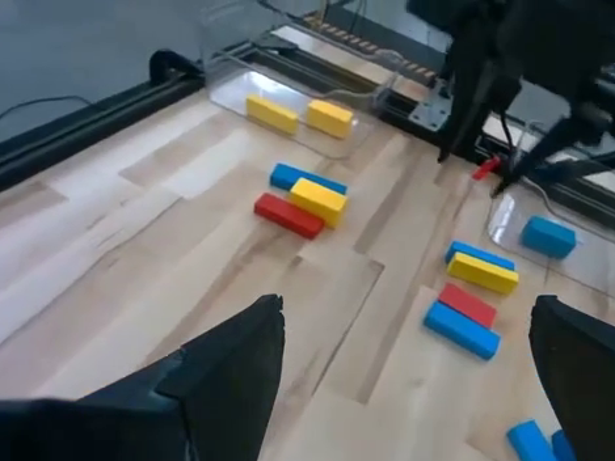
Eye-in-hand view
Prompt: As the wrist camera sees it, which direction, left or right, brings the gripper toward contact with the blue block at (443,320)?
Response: right

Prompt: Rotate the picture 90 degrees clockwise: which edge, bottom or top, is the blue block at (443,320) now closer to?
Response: bottom

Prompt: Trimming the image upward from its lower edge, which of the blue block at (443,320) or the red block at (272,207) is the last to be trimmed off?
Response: the red block

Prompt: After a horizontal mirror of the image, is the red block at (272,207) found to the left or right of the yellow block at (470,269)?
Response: right

